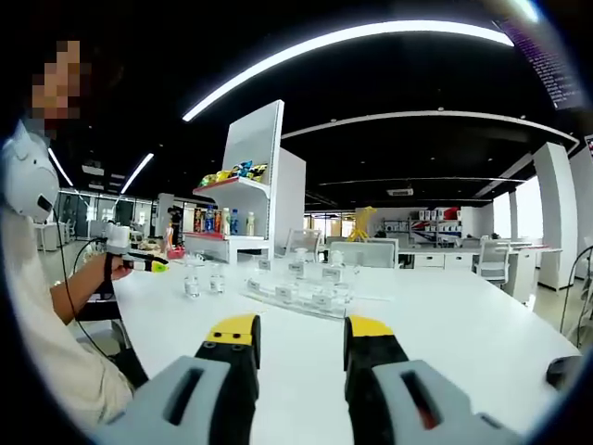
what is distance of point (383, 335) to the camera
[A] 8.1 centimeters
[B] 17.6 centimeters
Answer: A
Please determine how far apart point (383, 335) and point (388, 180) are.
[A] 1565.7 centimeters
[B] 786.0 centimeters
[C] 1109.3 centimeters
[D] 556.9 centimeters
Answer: D
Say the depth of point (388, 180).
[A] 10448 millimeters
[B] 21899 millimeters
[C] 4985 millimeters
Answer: C
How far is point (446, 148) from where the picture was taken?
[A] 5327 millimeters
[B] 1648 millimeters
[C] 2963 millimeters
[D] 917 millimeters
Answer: C
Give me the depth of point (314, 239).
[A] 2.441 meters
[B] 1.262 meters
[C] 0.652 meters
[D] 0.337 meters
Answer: A
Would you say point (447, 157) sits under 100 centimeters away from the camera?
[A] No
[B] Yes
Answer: A
